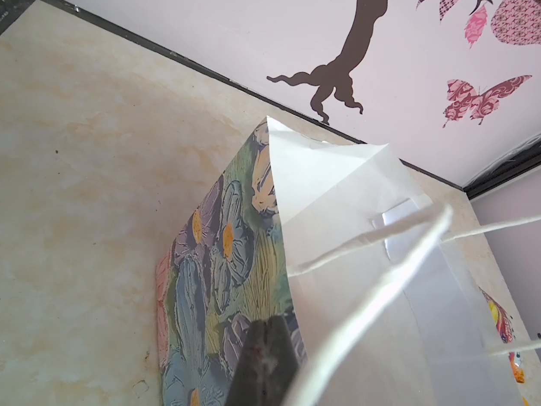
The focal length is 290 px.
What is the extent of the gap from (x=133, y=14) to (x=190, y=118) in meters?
0.21

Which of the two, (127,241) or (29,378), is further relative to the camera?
(127,241)

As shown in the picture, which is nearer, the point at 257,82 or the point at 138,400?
the point at 138,400

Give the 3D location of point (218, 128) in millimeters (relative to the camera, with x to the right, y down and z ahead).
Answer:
(-93, -125, 500)

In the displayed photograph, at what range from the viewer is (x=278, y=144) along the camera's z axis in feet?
0.54

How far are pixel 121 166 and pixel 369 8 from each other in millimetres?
493

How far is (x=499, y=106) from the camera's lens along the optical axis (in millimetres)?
694

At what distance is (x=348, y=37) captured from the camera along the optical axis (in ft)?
1.78

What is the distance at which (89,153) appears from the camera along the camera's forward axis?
371 millimetres

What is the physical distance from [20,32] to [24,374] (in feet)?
1.38

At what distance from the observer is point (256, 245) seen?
0.431 ft

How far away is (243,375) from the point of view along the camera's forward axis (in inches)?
2.88

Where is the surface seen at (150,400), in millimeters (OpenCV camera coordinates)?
(-121, 183, 306)

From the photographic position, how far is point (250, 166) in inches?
5.82

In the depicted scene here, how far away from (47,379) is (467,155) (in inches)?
38.62

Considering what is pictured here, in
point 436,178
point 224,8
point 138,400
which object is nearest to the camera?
point 138,400

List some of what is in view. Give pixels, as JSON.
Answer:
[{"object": "cord handle", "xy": [361, 316]}]

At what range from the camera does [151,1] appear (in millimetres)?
468
